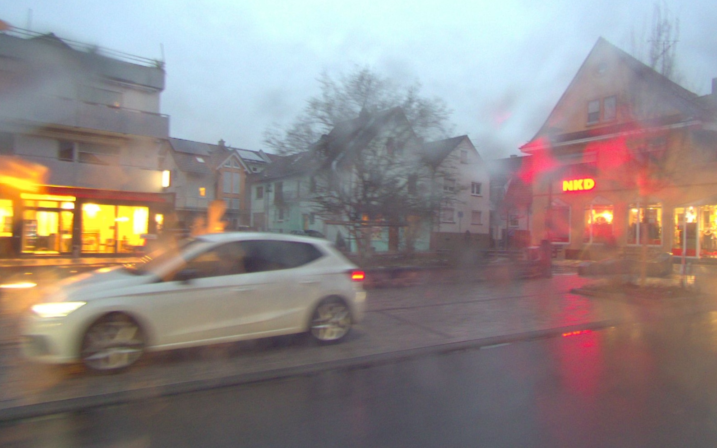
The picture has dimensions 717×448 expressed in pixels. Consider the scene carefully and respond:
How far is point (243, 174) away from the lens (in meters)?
47.3

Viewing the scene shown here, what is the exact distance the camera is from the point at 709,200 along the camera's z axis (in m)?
22.0

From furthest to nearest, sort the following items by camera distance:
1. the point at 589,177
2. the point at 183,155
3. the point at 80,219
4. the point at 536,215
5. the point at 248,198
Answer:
the point at 248,198, the point at 183,155, the point at 536,215, the point at 589,177, the point at 80,219

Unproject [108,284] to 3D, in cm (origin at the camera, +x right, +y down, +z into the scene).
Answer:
(-265, 61, 473)

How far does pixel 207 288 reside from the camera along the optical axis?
5.10 metres

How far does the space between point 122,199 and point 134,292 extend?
856 inches

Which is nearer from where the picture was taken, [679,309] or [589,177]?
[679,309]

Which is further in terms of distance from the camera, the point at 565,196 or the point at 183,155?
the point at 183,155

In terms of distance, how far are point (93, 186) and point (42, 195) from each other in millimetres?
2433

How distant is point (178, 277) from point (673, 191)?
26785 millimetres

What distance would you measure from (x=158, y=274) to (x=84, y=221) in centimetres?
2685

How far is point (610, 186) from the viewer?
26.5 meters

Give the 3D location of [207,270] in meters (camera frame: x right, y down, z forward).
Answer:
(-1.86, 0.55, 5.47)

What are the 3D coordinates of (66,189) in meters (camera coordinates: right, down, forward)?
(-14.00, -1.59, 21.39)

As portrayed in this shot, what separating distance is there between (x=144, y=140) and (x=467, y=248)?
19689mm

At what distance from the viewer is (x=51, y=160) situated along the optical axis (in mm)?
20888

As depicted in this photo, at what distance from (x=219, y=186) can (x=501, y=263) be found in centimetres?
3753

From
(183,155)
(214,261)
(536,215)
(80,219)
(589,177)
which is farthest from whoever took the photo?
(183,155)

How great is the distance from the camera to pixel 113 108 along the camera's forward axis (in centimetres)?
2237

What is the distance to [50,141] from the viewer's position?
2203 centimetres

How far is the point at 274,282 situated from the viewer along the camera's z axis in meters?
5.52

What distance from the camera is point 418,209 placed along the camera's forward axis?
54.3 ft

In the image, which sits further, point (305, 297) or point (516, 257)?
point (516, 257)
